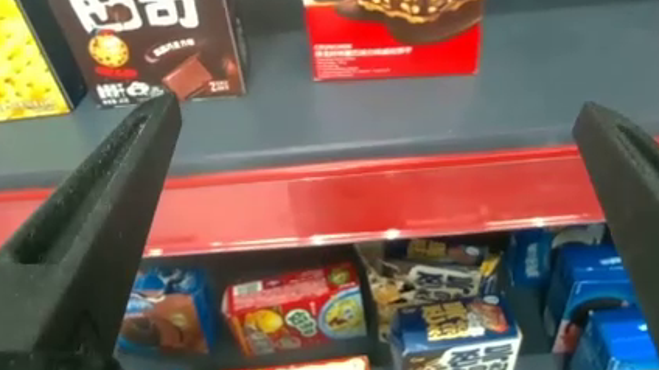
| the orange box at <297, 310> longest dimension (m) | 0.151 |
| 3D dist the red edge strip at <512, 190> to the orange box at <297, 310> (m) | 0.376 |
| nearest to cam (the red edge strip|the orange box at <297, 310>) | red edge strip |
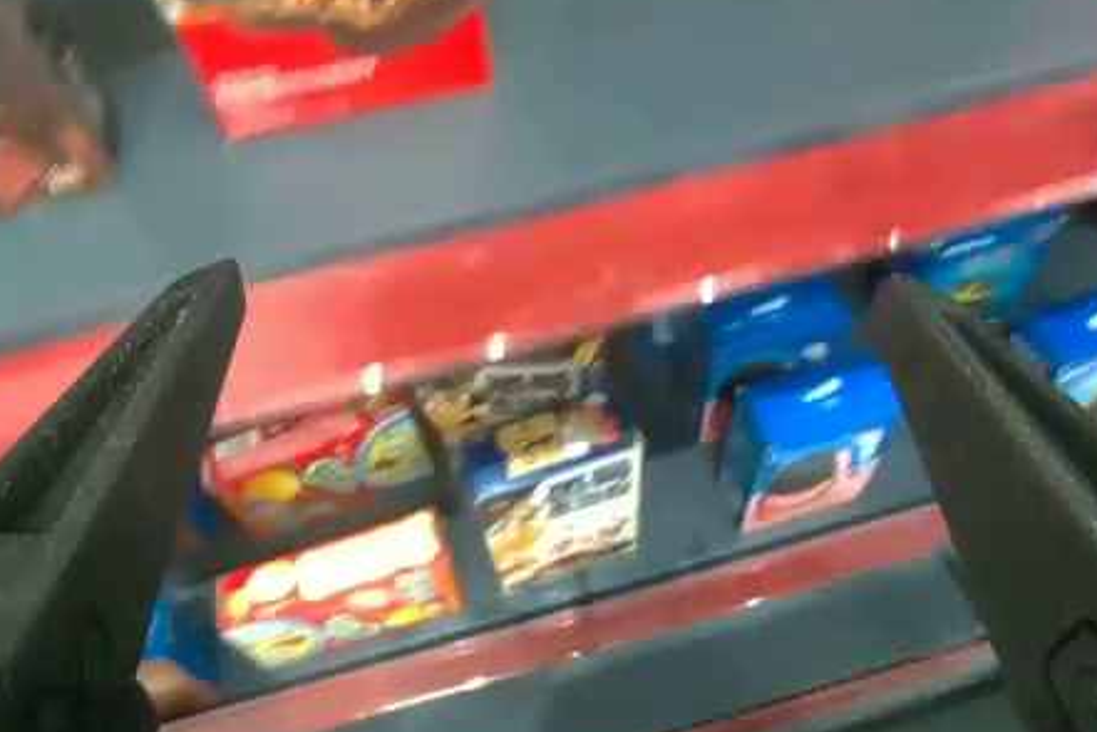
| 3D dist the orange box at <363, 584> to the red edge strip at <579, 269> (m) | 0.331 |
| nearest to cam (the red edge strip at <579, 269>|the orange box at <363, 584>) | red edge strip |
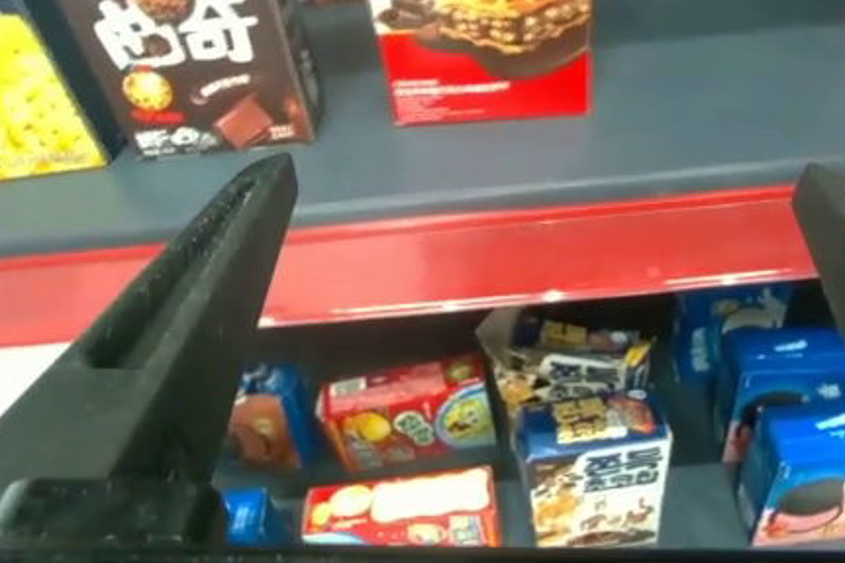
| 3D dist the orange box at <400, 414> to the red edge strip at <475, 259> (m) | 0.359 |
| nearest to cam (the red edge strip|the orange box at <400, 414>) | red edge strip |
